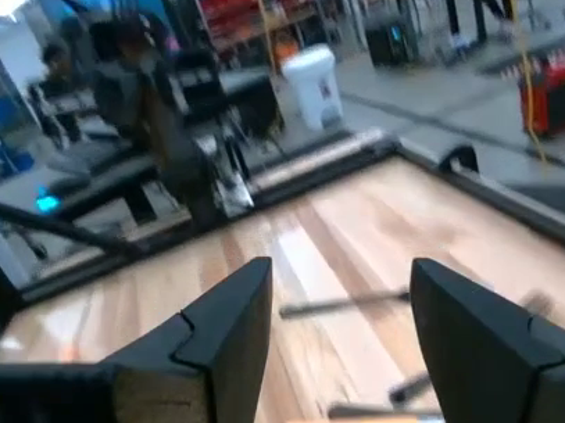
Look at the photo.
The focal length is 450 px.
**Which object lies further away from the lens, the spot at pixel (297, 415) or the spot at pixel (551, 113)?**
The spot at pixel (551, 113).

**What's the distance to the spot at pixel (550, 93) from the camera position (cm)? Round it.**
236 cm.

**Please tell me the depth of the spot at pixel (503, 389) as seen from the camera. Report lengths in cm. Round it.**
7 cm.

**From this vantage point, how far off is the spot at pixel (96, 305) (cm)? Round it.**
71 cm.

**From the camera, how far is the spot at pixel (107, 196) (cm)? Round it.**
110 cm.

